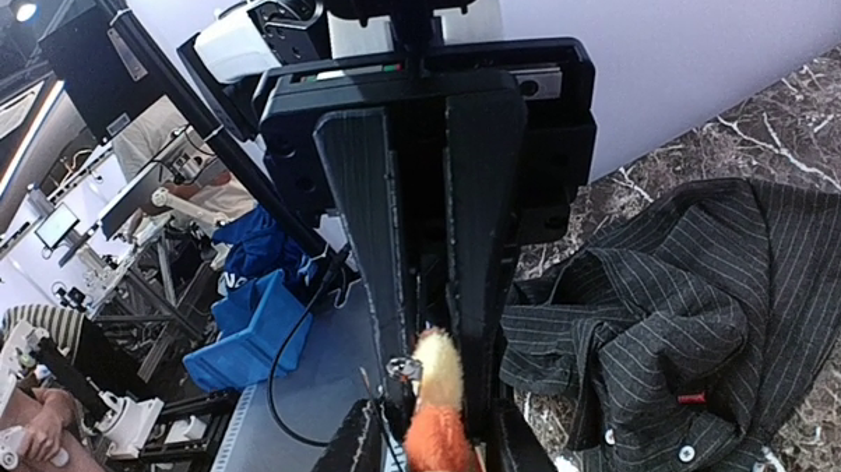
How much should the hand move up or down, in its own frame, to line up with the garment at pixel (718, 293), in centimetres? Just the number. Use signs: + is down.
13.9
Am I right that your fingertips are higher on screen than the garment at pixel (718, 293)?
no
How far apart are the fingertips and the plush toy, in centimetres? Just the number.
1.7
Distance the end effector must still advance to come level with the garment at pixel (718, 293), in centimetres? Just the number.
19.4
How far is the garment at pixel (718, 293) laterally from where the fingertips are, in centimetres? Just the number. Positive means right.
22.5
